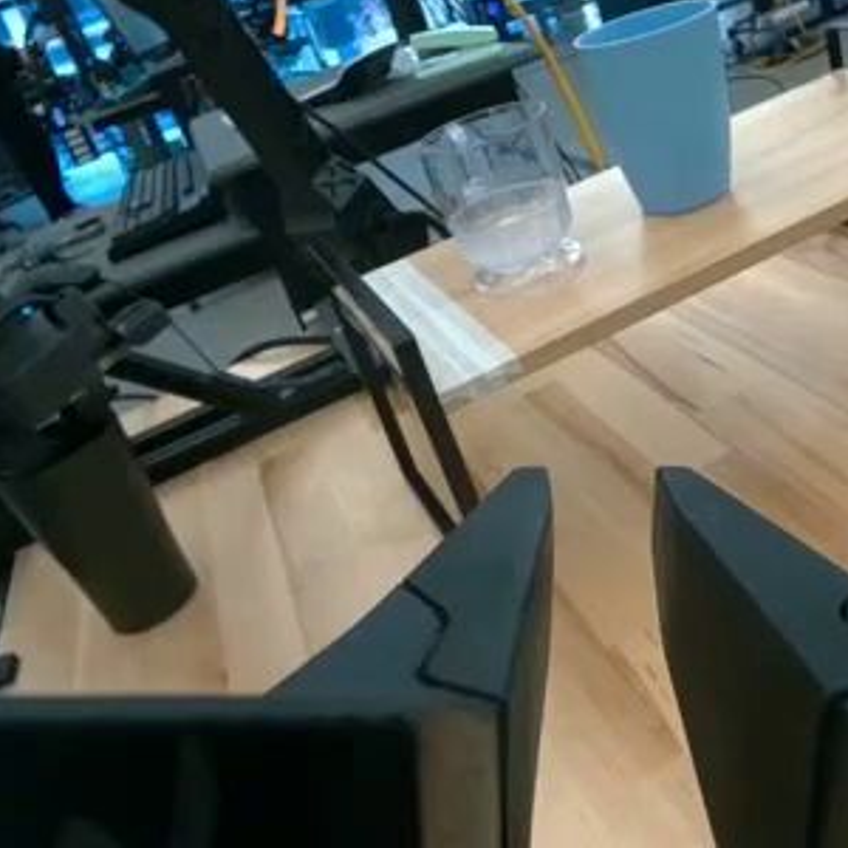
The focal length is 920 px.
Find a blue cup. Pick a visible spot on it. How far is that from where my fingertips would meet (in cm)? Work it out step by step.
Where the fingertips would meet: pixel (617, 500), depth ~ 10.9 cm
Blue cup: pixel (651, 57), depth ~ 47.5 cm
Forward = object depth - fingertip depth = 47.5 - 10.9 = 36.6 cm
Right of the fingertips ~ 5.3 cm
Down from the fingertips ~ -16.7 cm
Total distance = sqrt(forward**2 + right**2 + down**2) = sqrt(36.6**2 + 5.3**2 + (-16.7)**2) = 40.6 cm
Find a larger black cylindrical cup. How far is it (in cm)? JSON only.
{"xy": [86, 504], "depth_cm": 54.0}
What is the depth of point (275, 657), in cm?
52.2
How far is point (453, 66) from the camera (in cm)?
113.6
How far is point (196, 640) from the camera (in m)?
0.558
